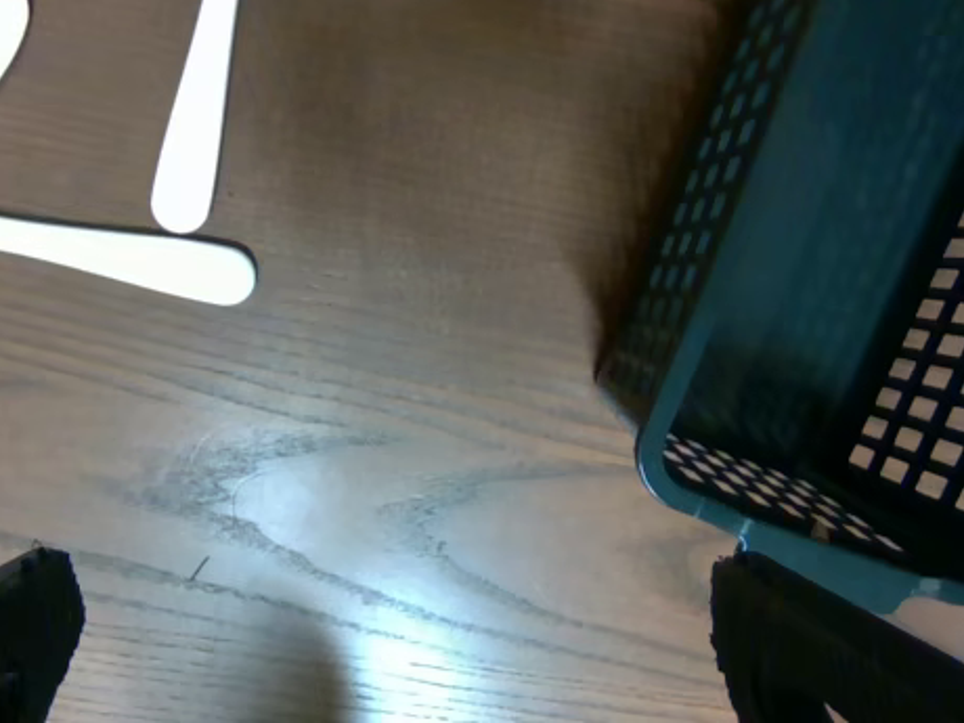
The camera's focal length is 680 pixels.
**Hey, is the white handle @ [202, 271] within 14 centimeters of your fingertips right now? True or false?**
False

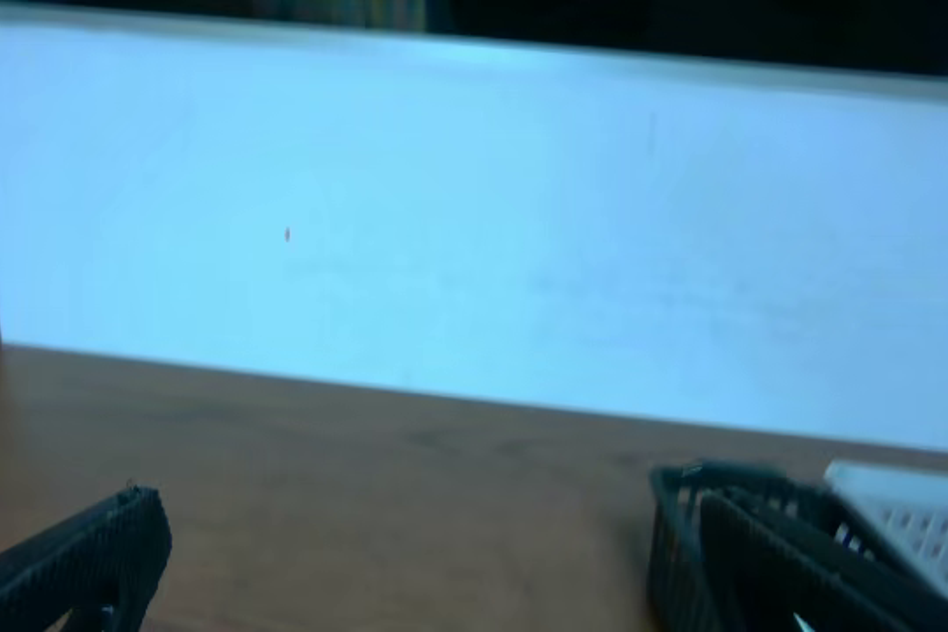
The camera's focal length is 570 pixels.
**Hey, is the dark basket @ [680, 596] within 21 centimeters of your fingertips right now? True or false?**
False

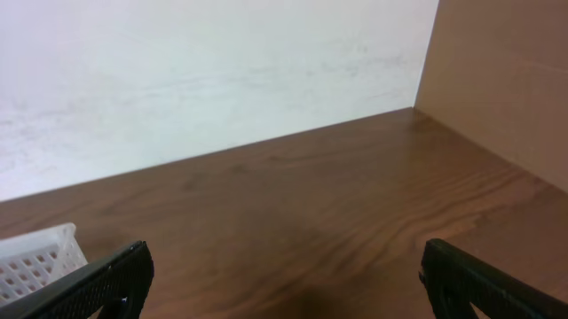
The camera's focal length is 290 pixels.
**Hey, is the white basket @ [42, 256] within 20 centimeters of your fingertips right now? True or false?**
False

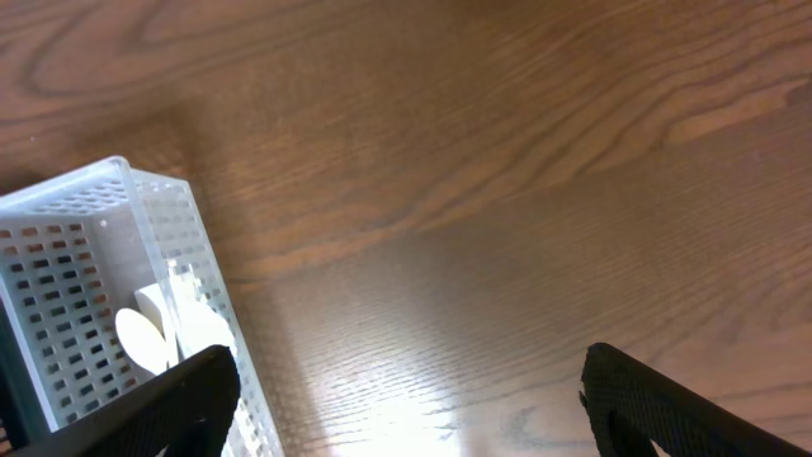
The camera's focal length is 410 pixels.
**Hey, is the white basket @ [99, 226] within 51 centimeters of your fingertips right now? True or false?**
True

